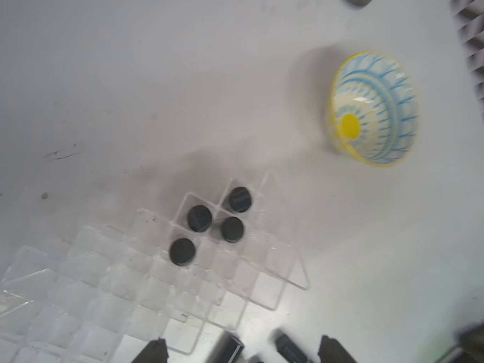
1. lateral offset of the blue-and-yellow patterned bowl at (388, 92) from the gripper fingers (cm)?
Around 19.3 centimetres to the right.
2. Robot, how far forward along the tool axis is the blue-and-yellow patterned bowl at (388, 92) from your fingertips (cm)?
That'd be 26.8 centimetres.
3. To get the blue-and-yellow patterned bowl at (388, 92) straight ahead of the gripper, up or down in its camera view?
Up, as the camera sees it.
